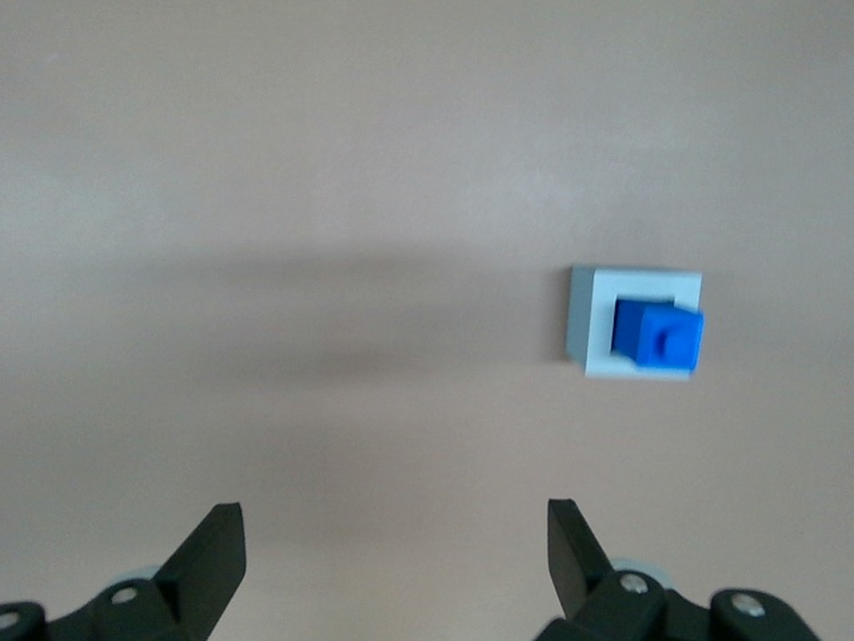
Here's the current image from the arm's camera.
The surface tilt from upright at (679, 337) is 78 deg.
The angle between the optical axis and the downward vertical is 11 deg.
